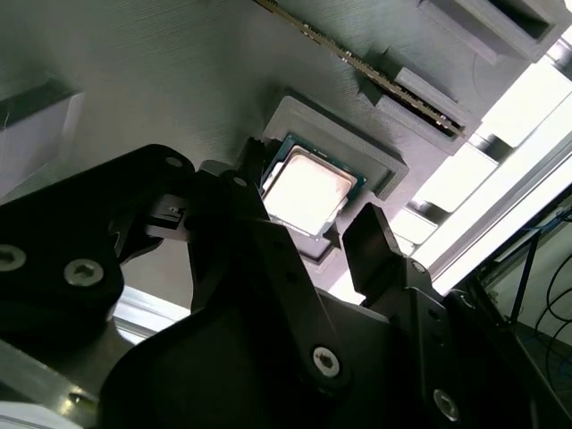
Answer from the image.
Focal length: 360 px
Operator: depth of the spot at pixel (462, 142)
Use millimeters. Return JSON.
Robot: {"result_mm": 121}
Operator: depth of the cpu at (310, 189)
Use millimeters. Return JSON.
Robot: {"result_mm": 144}
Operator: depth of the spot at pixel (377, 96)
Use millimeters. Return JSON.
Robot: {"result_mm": 117}
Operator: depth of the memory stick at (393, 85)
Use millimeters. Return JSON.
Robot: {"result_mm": 112}
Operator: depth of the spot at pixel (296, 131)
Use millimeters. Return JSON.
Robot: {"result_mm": 135}
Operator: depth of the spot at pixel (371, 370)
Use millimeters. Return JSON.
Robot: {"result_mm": 77}
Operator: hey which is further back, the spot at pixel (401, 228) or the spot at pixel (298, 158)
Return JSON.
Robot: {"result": "spot at pixel (401, 228)"}
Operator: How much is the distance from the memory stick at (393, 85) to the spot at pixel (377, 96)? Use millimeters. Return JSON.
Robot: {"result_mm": 7}
